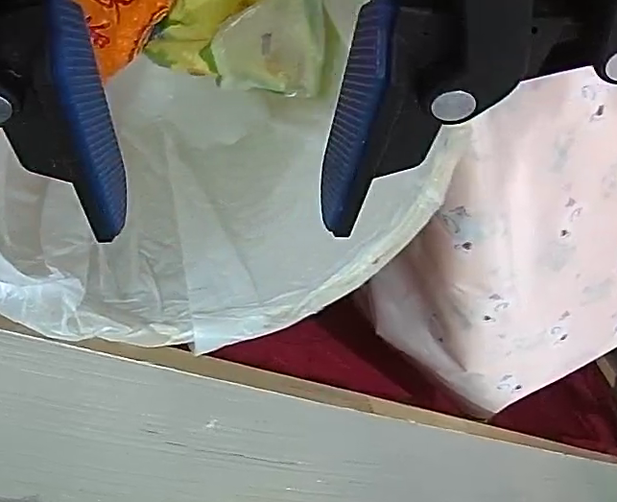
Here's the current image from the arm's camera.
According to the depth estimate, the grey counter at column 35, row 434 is thirty centimetres from the camera.
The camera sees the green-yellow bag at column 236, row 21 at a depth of thirty-four centimetres.
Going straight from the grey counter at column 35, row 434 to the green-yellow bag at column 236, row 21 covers twenty-seven centimetres.
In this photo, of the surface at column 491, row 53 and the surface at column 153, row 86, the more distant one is the surface at column 153, row 86.
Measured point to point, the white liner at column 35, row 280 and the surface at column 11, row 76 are twenty centimetres apart.
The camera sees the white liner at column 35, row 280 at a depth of twenty-five centimetres.
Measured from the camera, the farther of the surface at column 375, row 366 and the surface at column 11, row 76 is the surface at column 375, row 366.
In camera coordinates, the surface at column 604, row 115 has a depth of thirty-three centimetres.
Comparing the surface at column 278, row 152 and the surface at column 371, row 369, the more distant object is the surface at column 371, row 369.
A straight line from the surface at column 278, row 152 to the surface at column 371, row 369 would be nineteen centimetres long.
